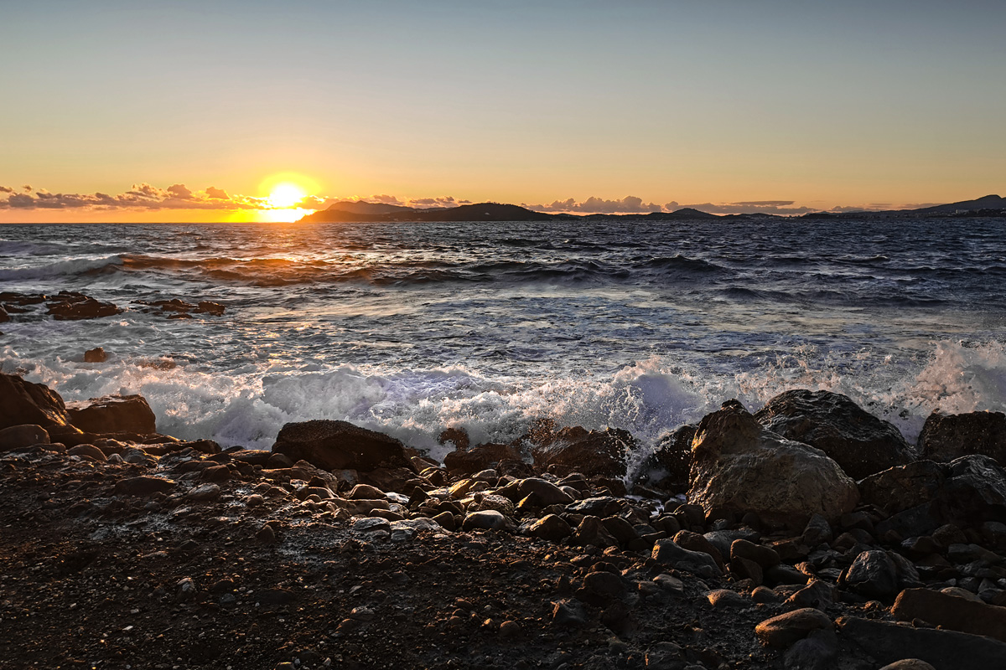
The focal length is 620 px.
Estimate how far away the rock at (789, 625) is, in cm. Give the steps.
Endpoints: (761, 640), (824, 613)
True size ≈ 30.6 cm
Size in the image = √((824 − 761)² + (640 − 613)²) = 69 px
Depth = focal length × true size ÷ size in the image = 620 × 30.6 ÷ 69 = 275.0 cm
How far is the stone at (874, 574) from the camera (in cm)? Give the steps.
Endpoints: (844, 579), (897, 579)
True size ≈ 29.8 cm
Size in the image = 897 − 844 = 53 px
Depth = focal length × true size ÷ size in the image = 620 × 29.8 ÷ 53 = 348.6 cm
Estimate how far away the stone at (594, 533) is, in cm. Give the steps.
Endpoints: (575, 540), (617, 540)
True size ≈ 25.5 cm
Size in the image = 617 − 575 = 42 px
Depth = focal length × true size ÷ size in the image = 620 × 25.5 ÷ 42 = 376.4 cm
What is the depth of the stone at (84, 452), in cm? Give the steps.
Endpoints: (66, 451), (106, 458)
True size ≈ 33.4 cm
Size in the image = √((106 − 66)² + (458 − 451)²) = 41 px
Depth = focal length × true size ÷ size in the image = 620 × 33.4 ÷ 41 = 505.1 cm
